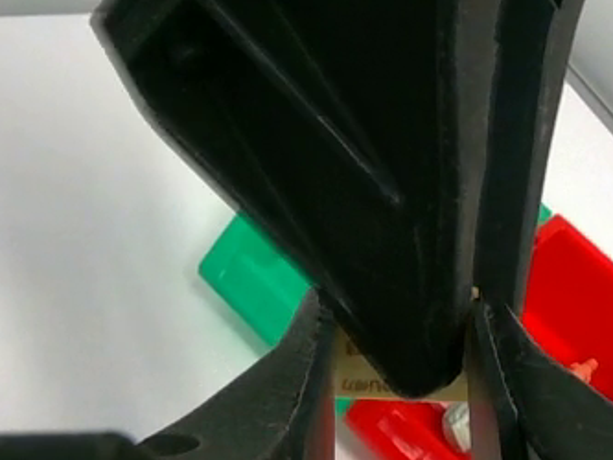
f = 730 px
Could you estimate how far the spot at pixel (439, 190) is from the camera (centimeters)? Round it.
The camera is 12 centimeters from the spot at pixel (439, 190).

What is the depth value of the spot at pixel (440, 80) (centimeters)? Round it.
It's roughly 10 centimeters from the lens.

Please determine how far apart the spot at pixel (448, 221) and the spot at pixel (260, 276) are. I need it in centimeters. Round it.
About 30 centimeters.

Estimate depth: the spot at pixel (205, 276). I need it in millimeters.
422 millimeters, roughly.

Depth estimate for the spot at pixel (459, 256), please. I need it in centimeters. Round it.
It's 12 centimeters away.

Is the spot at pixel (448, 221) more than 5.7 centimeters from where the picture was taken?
Yes.

